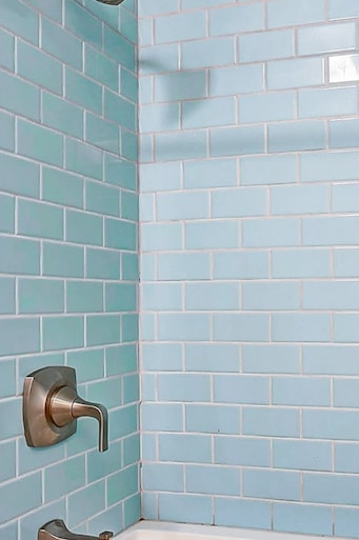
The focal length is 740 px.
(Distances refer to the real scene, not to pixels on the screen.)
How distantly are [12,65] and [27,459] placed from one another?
2.60ft

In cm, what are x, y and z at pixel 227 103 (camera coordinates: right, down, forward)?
(13, -44, 196)

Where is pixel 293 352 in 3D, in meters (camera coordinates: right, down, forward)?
(0.29, 0.21, 1.87)

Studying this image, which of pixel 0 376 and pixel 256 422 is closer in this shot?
pixel 0 376

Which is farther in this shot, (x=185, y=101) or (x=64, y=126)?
(x=185, y=101)

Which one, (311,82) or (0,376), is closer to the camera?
(0,376)

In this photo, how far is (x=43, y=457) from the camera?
155 centimetres

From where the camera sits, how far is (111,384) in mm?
1855

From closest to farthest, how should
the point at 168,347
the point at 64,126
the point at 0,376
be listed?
the point at 0,376, the point at 64,126, the point at 168,347

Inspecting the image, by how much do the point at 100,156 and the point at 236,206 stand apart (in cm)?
37

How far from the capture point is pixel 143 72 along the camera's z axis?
6.75 feet

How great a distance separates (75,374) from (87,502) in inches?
12.4

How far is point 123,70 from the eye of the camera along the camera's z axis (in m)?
1.98

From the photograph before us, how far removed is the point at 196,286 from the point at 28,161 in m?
0.61

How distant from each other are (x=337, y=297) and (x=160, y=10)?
3.02ft

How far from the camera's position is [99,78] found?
1850mm

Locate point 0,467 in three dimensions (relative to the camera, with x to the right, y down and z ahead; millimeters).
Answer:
(-343, 380, 1412)

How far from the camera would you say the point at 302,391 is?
1.85 m

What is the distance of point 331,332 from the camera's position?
1835 mm

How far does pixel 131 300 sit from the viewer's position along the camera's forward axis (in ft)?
6.51

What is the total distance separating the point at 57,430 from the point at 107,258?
479 mm

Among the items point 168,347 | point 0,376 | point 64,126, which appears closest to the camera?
point 0,376

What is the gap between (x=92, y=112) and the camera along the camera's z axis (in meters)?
1.81
